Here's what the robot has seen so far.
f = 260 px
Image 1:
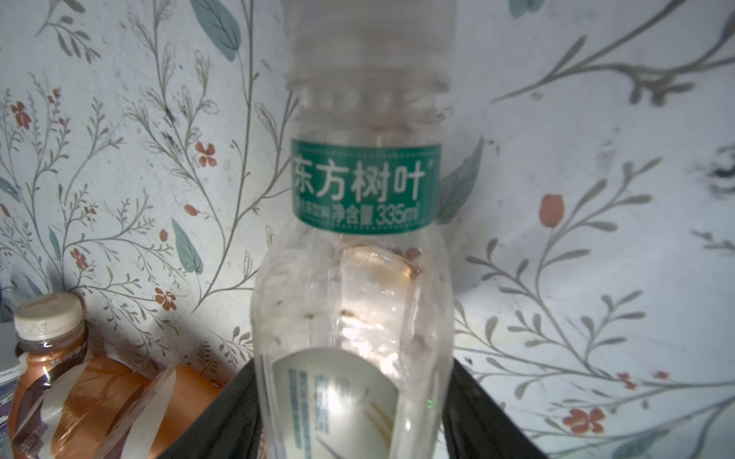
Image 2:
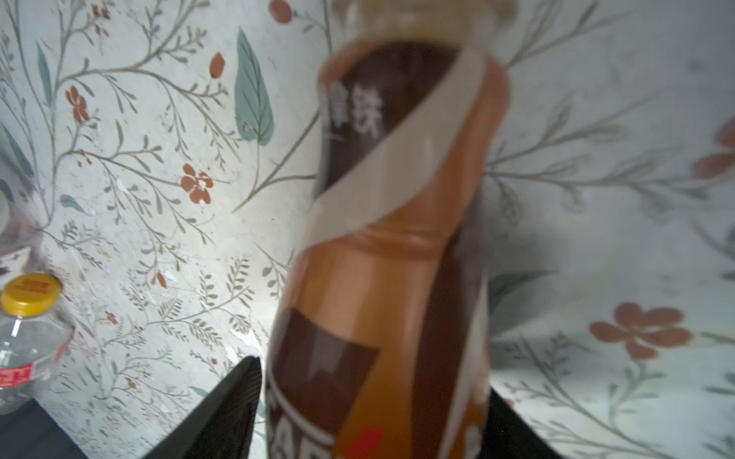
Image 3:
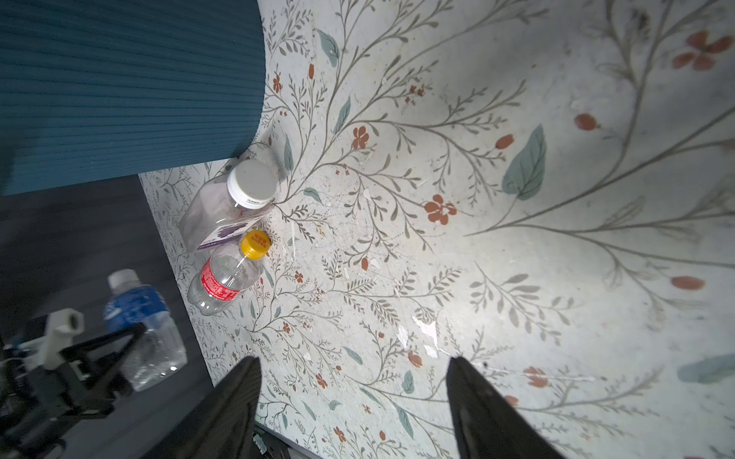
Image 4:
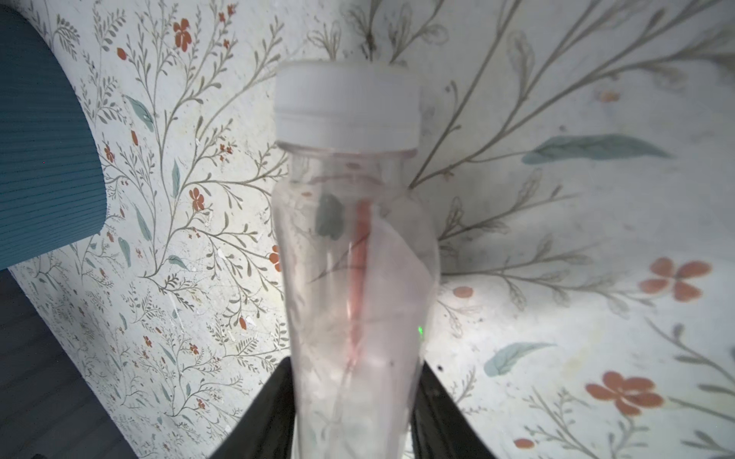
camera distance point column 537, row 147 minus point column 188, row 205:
-99 mm
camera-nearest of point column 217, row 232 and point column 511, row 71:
Point column 511, row 71
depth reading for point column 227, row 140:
147 mm
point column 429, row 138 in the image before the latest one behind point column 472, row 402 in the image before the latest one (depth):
78 mm
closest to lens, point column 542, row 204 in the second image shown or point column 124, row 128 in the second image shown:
Point column 542, row 204 in the second image shown
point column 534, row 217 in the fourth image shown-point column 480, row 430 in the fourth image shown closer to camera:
Point column 534, row 217 in the fourth image shown
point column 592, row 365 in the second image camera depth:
79 mm
